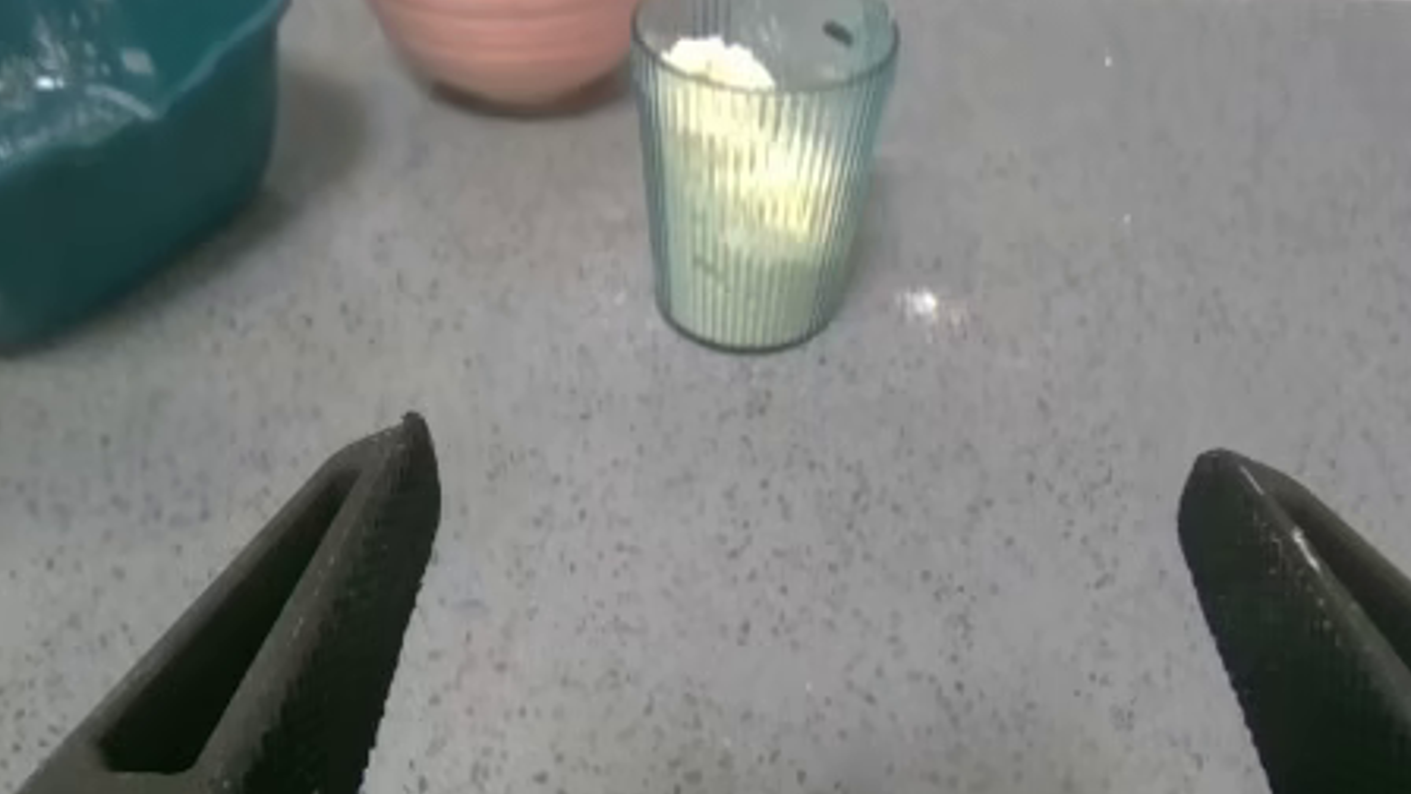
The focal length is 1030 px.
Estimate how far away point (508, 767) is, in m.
0.278
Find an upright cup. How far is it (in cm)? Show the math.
Position in the image: (763, 159)
Endpoints: (644, 160), (874, 160)
Apparent span = 874 - 644 = 230 px
Actual span ~ 7.7 cm
Depth = focal length * actual span / apparent span = 1030 * 7.7 / 230 = 34.5 cm
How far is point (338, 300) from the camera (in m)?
0.394
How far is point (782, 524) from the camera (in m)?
0.333
